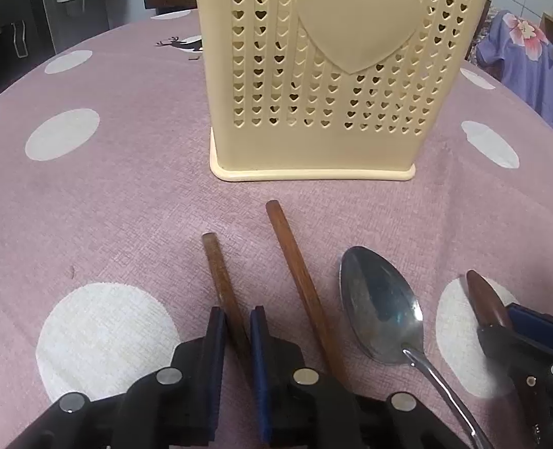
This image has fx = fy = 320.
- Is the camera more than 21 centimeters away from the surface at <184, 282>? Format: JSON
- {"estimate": false}
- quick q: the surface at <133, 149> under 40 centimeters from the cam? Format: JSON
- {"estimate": true}
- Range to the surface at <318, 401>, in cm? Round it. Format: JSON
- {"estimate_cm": 7}
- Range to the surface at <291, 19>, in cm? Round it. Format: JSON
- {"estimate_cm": 11}
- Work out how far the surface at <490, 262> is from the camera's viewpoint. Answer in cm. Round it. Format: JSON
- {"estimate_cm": 16}
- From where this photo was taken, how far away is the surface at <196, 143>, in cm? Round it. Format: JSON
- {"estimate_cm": 20}
